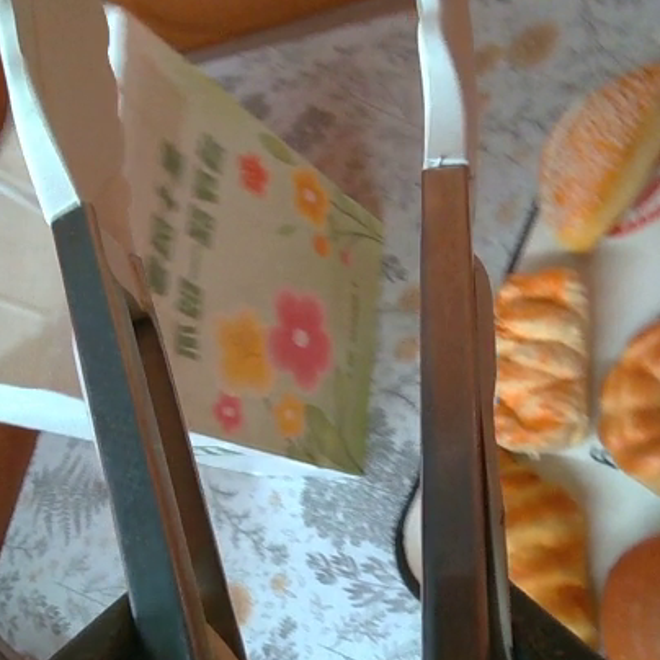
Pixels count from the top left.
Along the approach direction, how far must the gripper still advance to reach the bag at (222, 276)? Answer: Something like 28.8 cm.
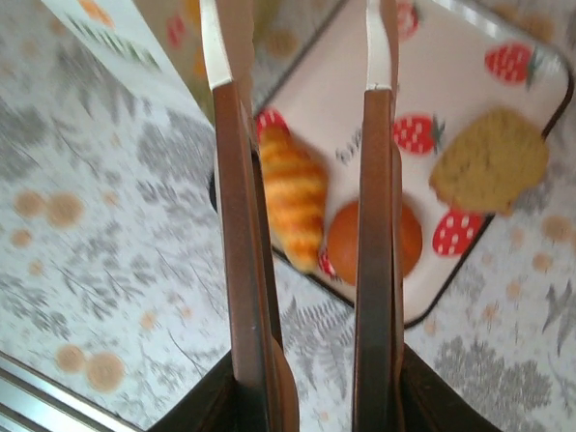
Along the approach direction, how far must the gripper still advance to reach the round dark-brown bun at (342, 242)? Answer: Something like 24.0 cm.
